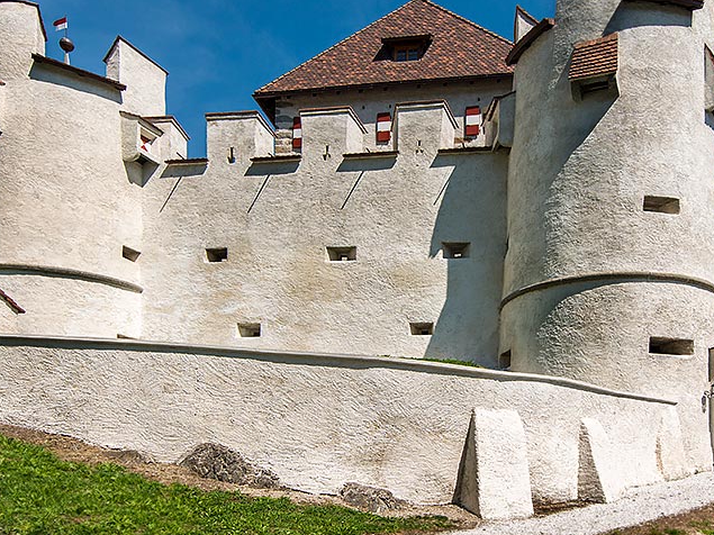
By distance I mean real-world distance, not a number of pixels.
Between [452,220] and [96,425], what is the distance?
30.4 ft

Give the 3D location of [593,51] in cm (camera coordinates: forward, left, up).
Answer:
(1841, -480, 440)

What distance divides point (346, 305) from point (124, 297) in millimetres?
5353

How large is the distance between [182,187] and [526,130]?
28.5 feet

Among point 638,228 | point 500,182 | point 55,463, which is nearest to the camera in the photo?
point 55,463

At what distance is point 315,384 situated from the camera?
49.4 ft

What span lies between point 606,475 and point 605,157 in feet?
21.4

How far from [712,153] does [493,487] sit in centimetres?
966

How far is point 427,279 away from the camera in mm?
21168

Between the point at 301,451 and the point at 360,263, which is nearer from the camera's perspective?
the point at 301,451

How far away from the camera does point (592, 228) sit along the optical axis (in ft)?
59.0

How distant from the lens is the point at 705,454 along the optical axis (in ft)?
59.7

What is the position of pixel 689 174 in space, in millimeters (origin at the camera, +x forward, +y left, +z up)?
(18311, -6763, 1884)

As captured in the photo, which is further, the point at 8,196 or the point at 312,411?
the point at 8,196

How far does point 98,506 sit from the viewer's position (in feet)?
39.7

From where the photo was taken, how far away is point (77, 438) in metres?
16.0

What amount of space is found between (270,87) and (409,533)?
17.3 meters

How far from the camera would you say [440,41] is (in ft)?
89.1

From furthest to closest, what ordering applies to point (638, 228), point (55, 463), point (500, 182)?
point (500, 182)
point (638, 228)
point (55, 463)

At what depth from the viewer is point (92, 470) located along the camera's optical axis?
1406 cm

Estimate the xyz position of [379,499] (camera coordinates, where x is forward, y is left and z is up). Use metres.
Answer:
(14.08, -0.35, -3.51)

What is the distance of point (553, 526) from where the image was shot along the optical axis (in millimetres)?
12793
